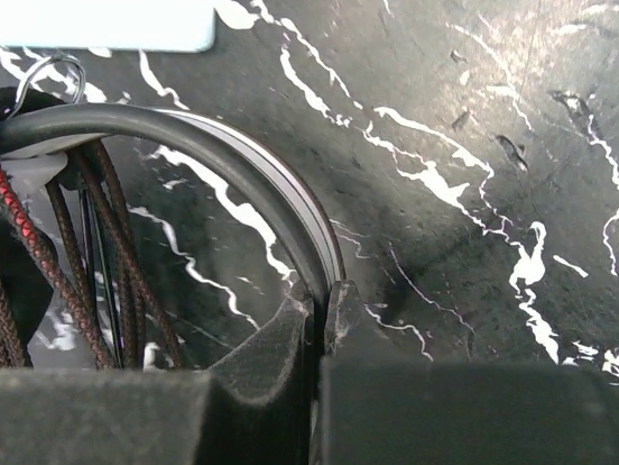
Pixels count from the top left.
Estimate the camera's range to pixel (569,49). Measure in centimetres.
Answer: 13.5 centimetres.
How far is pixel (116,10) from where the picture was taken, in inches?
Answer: 7.3 inches.
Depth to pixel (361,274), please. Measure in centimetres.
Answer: 17.8 centimetres.
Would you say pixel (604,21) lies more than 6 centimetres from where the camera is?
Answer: Yes.
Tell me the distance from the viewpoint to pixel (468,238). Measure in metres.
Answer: 0.159 metres.
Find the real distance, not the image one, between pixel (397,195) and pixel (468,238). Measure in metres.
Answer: 0.028 metres.
